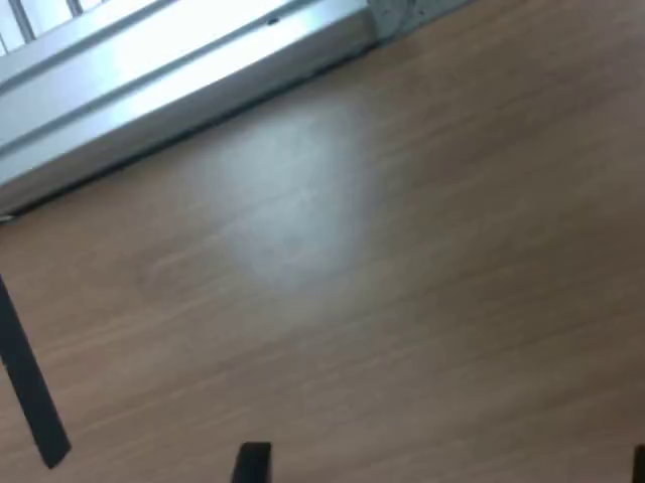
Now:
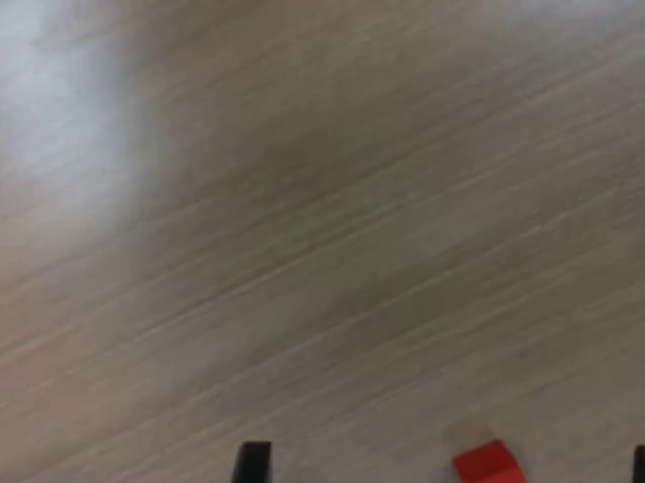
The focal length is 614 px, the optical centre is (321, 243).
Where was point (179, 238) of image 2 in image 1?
[498, 292]
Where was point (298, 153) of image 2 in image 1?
[611, 232]
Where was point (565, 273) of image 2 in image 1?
out of view
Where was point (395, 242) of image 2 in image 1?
out of view
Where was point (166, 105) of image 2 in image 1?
[502, 185]
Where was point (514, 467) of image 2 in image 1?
out of view
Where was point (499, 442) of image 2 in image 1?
out of view
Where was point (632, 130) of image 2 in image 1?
out of view
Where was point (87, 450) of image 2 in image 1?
[401, 453]
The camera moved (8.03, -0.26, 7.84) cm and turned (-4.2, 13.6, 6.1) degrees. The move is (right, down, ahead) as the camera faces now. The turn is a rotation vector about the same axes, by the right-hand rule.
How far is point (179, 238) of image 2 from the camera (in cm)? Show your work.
Match in image 1: (498, 292)
Lens distortion: small
Corrected for the turn = (498, 292) rotated by (4.2, -13.6, -6.1) degrees = (349, 235)
Disparity in x = 349 - 179 = 170 px
Pixels from centre = 349 - 321 = 28 px
Depth = (focal length * move right - pixels from centre * move ahead) / disparity = (614 * 8.03 - 28 * 7.84) / 170 = (4930.42 - 219.52) / 170 = 4710.9 / 170 = 27.7 cm
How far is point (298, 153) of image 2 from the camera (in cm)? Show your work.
Match in image 1: (611, 232)
Lens distortion: small
Corrected for the turn = (611, 232) rotated by (4.2, -13.6, -6.1) degrees = (444, 168)
Disparity in x = 444 - 298 = 146 px
Pixels from centre = 444 - 321 = 123 px
Depth = (focal length * move right - pixels from centre * move ahead) / disparity = (614 * 8.03 - 123 * 7.84) / 146 = (4930.42 - 964.32) / 146 = 3966.1 / 146 = 27.2 cm
